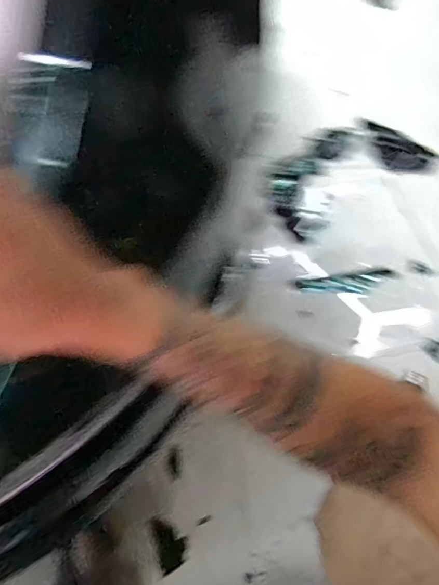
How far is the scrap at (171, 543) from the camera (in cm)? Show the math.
Edges: (155, 517), (168, 575)
Actual span ≈ 10.5 cm
Apparent span = √((168 - 155)² + (575 - 517)²) = 59 px
Focal length ≈ 410 px
Depth = focal length · actual span / apparent span = 410 · 10.5 / 59 = 73.0 cm
